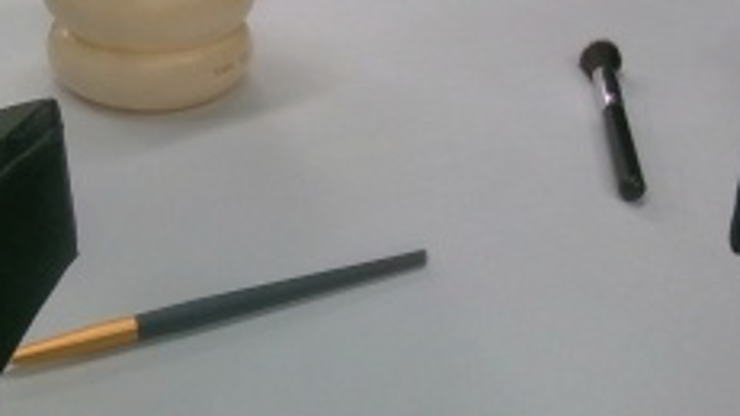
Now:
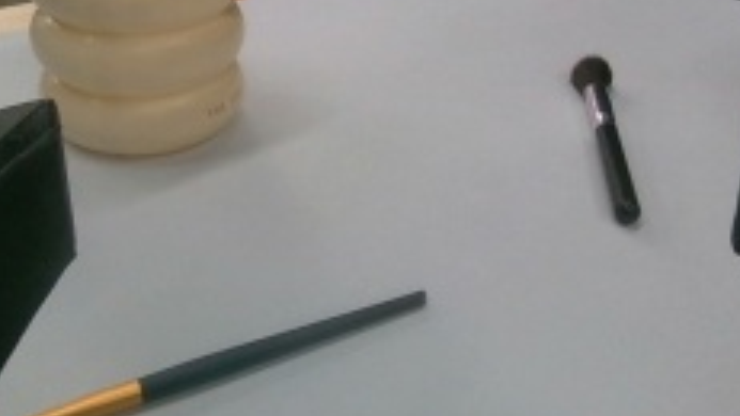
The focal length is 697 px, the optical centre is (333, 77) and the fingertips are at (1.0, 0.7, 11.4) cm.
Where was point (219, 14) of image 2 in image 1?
out of view
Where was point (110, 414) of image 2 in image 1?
[105, 348]
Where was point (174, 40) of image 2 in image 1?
out of view
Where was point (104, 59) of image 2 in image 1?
[114, 10]
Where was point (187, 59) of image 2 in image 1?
[197, 15]
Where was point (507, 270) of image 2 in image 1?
[509, 237]
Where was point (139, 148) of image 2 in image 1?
[146, 103]
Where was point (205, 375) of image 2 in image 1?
[202, 317]
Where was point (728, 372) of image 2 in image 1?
[728, 349]
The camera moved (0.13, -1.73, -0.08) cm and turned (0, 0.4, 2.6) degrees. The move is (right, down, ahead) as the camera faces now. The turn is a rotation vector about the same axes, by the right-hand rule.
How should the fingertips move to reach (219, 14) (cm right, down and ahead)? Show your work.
In image 1: out of view, so can't triangulate
Depth by eye: about 32.9 cm
Right of the camera = (x - centre x) * depth / focal length = (219 - 333) * 32.9 / 697 = -5.4 cm
Down from the camera = (y - centre y) * depth / focal length = (14 - 77) * 32.9 / 697 = -3.0 cm
Offset = (right, down, depth) - fingertips = (-5.4, -3.0, 32.9) - (1.0, 0.7, 11.4) = (-6.4, -3.7, 21.5) cm
Would the fingertips close on that exact spot? no
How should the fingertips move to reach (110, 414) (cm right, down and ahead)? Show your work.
In image 1: (105, 348)
Lens distortion: small
With the camera's turn undone = (105, 348) rotated by (0, -0.4, -2.6) degrees = (112, 359)
Disparity in y = 359 - 414 = -55 px
Pixels from centre = 359 - 77 = 282 px
Depth = (focal length * move down - pixels from centre * move ahead) / disparity = (697 * (-1.73) - 282 * (-0.08)) / (-55) = (-1205.81 - (-22.56)) / (-55) = -1183.25 / (-55) = 21.5 cm
Right of the camera: about -7.0 cm
Down from the camera: about 10.6 cm
Offset = (right, down, depth) - fingertips = (-7.0, 10.6, 21.5) - (1.0, 0.7, 11.4) = (-8.0, 9.9, 10.1) cm
Would the fingertips close on that exact spot? no
